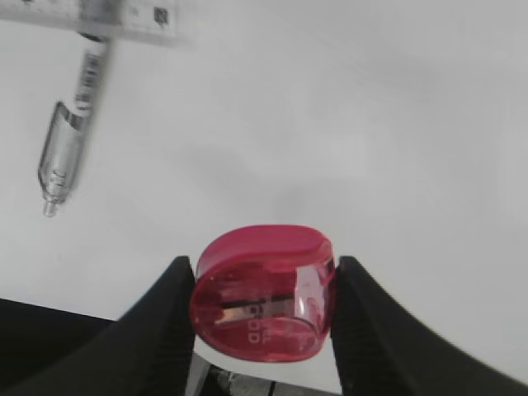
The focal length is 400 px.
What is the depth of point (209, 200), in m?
0.20
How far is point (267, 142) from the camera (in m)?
0.19
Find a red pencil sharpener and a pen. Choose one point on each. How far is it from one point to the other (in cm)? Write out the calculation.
Red pencil sharpener: at (264, 301), depth: about 10.8 cm
Pen: at (73, 133), depth: about 18.0 cm
Offset across the image: about 10.0 cm
Depth offset = 18.0 - 10.8 = 7.2 cm
Total distance = sqrt(offset across the image^2 + depth offset^2) = sqrt(10.0^2 + 7.2^2) = 12.3 cm
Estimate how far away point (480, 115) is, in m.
0.17
